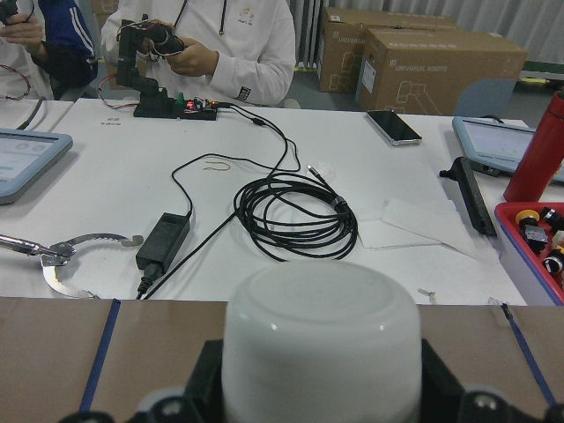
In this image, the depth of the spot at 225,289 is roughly 59.9 centimetres.
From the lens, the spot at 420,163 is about 90.1 centimetres away.
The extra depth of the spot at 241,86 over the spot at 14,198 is 60.2 centimetres.
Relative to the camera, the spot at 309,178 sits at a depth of 81.9 centimetres.
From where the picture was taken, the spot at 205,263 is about 63.3 centimetres away.
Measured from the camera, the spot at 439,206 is 78.5 centimetres away.
